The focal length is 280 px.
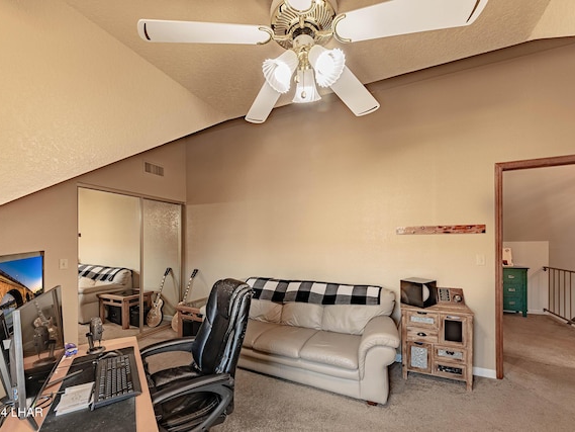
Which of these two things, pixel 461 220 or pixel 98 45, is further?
pixel 461 220

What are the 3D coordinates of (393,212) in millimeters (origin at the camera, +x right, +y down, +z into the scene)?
(1195, -35, 3126)

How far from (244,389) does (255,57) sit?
274 centimetres

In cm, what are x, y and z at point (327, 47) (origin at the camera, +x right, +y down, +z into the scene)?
(27, -113, 187)

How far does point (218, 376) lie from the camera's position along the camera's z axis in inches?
57.7

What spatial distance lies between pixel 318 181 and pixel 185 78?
194 centimetres

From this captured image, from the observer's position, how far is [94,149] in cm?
208

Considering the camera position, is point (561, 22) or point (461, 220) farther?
point (461, 220)

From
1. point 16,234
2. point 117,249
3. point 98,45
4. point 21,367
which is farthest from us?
point 117,249

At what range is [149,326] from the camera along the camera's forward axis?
4.15 meters

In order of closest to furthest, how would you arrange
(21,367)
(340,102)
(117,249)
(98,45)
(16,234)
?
(21,367)
(98,45)
(16,234)
(340,102)
(117,249)

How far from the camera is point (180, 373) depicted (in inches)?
74.2

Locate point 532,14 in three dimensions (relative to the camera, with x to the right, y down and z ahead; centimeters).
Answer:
(140, -115, 158)

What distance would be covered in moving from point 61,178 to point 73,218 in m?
1.05

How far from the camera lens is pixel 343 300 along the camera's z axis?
3.04m

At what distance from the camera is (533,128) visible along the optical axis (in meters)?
2.57

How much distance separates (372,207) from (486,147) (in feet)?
4.11

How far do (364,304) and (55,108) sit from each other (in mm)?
2897

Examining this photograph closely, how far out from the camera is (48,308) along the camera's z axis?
135 centimetres

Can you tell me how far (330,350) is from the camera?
7.96ft

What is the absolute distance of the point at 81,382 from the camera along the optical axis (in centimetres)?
135

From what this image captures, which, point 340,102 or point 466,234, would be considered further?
point 340,102

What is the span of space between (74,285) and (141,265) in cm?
97
